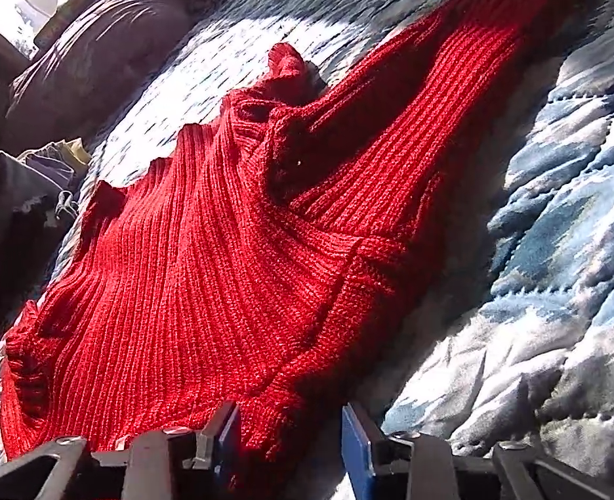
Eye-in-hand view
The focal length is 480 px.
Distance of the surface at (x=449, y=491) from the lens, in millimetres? ~71 mm
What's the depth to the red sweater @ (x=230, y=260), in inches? ~8.5 in
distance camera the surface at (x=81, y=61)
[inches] ~48.0 in
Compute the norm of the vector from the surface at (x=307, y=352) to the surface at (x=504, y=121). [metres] ~0.127 m
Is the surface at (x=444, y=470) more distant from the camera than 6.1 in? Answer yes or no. No
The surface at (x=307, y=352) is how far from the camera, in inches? ~6.0 in
